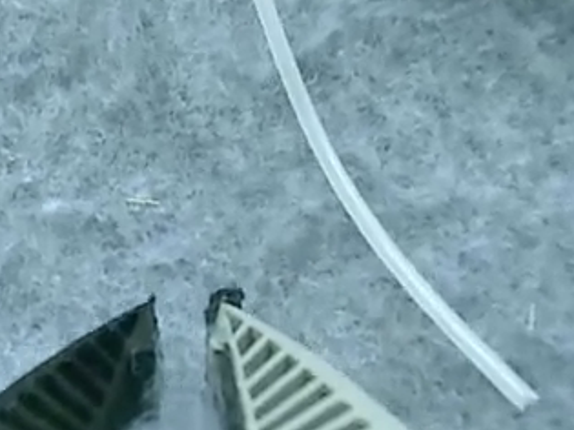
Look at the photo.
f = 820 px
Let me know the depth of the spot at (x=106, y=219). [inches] 5.9 inches
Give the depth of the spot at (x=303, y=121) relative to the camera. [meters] 0.131 meters
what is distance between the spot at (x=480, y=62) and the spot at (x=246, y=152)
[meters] 0.040 meters
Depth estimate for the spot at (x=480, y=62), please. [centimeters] 13.3 centimeters
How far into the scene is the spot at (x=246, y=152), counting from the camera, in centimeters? 14.3 centimeters
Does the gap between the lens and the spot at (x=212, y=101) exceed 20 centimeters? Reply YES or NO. NO
